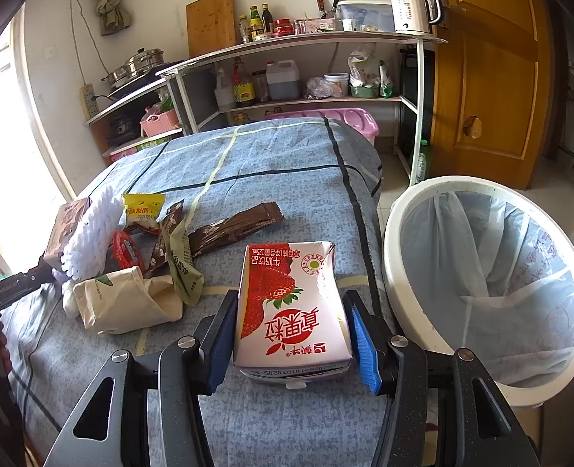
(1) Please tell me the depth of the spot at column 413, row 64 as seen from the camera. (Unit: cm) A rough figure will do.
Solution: 85
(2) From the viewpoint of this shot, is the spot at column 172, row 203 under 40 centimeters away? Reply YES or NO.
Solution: YES
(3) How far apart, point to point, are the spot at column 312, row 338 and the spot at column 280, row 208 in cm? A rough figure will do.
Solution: 14
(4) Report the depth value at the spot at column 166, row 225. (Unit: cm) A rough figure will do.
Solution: 21
